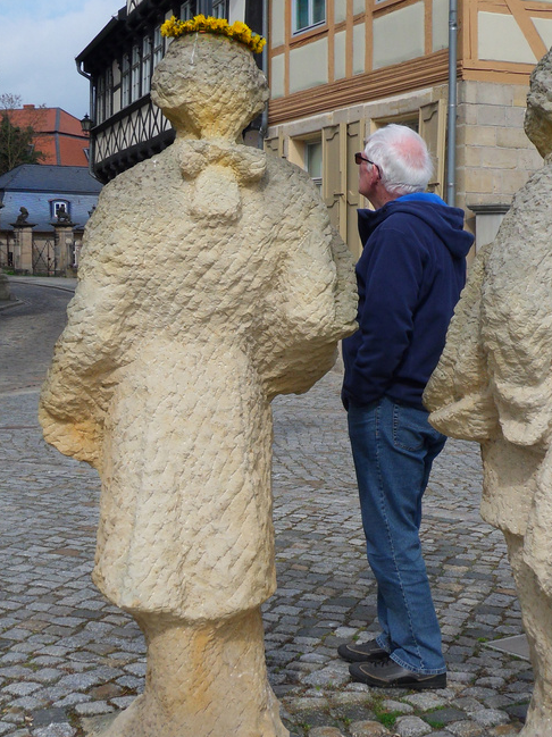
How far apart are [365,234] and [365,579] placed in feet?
6.10

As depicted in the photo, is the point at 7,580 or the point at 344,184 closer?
the point at 7,580

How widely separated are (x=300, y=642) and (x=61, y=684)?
90cm

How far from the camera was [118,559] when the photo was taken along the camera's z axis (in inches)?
114

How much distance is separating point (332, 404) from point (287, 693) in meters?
7.54

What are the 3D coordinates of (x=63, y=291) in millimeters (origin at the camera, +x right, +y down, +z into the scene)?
(-6230, -2264, 33429)

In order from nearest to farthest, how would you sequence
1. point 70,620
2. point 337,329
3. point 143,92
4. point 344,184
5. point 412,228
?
point 337,329, point 412,228, point 70,620, point 344,184, point 143,92

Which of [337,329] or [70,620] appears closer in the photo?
[337,329]

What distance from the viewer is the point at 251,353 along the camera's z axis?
297 centimetres

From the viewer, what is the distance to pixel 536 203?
2.60 metres

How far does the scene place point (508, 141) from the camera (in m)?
12.2

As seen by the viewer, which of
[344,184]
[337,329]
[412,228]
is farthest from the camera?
[344,184]

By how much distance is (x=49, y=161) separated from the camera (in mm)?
73840

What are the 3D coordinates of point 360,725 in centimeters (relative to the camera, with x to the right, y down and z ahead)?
(26, 108, 343)

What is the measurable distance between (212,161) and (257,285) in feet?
1.07

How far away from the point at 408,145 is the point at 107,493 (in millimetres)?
1519

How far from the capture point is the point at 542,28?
1231cm

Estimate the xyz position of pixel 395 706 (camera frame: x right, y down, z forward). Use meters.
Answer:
(0.38, 1.07, 3.57)

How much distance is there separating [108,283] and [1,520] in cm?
362

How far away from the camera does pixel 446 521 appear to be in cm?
606

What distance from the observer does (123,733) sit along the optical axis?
10.5 feet

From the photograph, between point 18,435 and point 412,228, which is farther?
point 18,435

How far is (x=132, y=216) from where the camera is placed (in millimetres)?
2802
